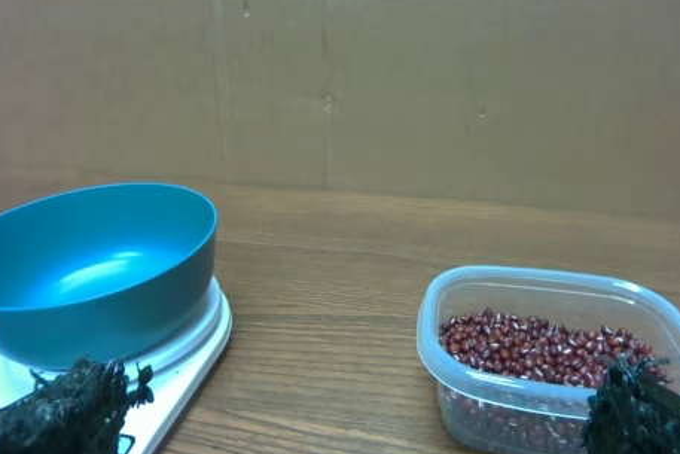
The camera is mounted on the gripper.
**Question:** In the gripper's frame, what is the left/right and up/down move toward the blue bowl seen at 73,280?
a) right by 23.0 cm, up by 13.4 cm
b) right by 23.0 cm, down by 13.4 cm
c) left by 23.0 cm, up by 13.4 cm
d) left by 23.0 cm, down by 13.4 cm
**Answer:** d)

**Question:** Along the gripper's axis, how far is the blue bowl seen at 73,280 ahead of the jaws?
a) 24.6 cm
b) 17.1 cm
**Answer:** a)

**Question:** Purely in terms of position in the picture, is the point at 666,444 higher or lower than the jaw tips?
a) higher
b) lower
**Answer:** b)

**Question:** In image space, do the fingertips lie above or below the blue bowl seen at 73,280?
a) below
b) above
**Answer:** a)

